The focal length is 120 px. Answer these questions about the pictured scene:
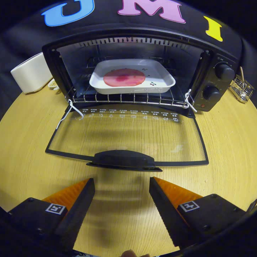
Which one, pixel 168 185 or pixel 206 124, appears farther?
pixel 206 124

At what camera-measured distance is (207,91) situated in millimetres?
176

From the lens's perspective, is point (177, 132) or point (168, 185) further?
point (177, 132)

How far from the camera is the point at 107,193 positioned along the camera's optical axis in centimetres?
16.4

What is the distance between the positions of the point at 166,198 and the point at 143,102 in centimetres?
18.4

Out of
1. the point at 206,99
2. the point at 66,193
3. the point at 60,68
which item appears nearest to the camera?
the point at 66,193

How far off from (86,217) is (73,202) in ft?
0.39

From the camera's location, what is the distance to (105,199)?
15.8 cm

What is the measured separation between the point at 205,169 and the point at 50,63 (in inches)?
14.15

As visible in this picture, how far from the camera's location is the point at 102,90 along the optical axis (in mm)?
183

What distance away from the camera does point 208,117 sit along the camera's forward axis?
24.2 centimetres

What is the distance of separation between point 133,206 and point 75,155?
0.15 metres

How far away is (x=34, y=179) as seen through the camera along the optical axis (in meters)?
0.17

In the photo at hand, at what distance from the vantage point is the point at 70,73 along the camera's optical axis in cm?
19.0

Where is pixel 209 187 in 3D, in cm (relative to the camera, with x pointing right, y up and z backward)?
(15.8, -12.6, -15.5)

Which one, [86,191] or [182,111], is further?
[182,111]

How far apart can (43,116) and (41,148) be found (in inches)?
4.24

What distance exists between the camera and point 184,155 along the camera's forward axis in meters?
0.20

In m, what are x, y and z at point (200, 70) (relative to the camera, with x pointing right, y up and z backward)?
(0.125, 0.115, -0.148)

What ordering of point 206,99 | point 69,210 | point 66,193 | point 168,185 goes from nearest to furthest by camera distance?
point 69,210 → point 66,193 → point 168,185 → point 206,99

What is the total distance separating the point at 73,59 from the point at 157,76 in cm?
18.2

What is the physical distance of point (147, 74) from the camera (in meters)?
0.21

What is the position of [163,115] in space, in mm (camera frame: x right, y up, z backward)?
(75, 33, -237)
